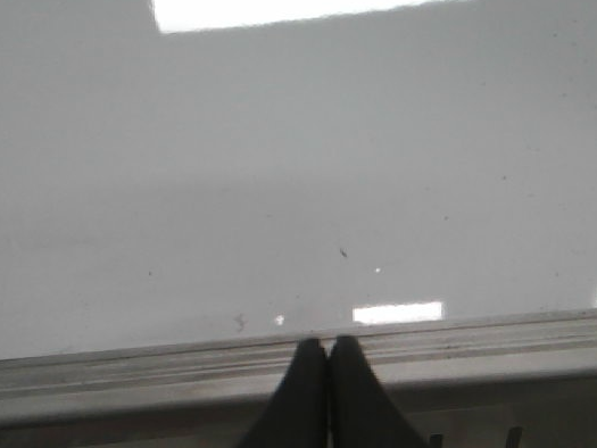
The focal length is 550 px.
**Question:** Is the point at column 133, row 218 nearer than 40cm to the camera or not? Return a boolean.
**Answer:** True

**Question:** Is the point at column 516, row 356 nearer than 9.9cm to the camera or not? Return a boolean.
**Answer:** False

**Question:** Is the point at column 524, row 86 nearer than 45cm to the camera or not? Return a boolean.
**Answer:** True

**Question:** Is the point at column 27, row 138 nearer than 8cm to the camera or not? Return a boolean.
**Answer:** False

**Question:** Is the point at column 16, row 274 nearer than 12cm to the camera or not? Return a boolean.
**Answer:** False

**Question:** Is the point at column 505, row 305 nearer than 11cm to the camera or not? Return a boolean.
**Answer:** False

